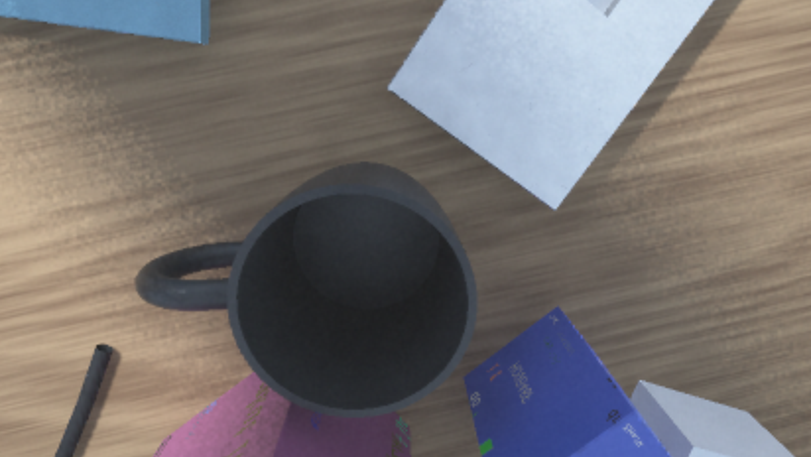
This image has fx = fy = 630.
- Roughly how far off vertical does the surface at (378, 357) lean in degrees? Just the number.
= 2
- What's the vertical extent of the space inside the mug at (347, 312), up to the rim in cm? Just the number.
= 8.2
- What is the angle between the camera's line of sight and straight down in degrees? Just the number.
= 13
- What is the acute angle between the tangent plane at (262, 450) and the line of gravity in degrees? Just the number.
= 0
